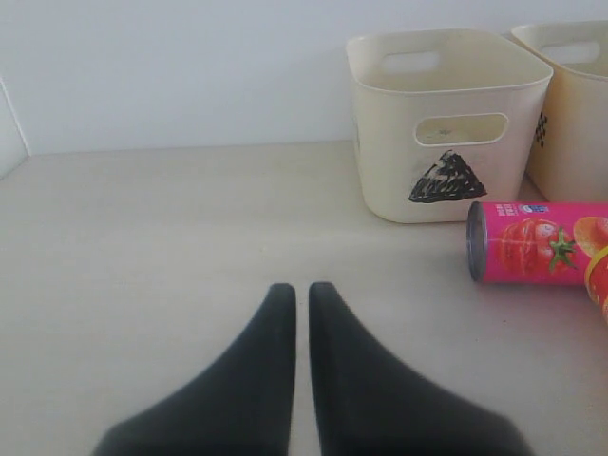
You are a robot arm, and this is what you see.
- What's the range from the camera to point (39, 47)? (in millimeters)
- Somewhere near 645 millimeters.
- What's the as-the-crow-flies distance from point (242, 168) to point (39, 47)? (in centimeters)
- ~32.4 centimeters
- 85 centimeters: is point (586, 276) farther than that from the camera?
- No
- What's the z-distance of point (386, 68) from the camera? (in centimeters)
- Looks like 63.0 centimeters.
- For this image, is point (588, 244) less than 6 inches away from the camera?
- No
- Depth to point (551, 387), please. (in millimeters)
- Roughly 312 millimeters from the viewpoint.
